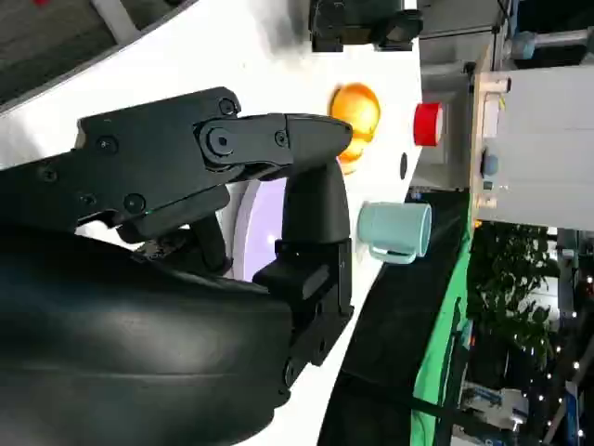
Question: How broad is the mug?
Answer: 11.4 centimetres

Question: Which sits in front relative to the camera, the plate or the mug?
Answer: the plate

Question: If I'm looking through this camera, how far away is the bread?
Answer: 41.1 centimetres

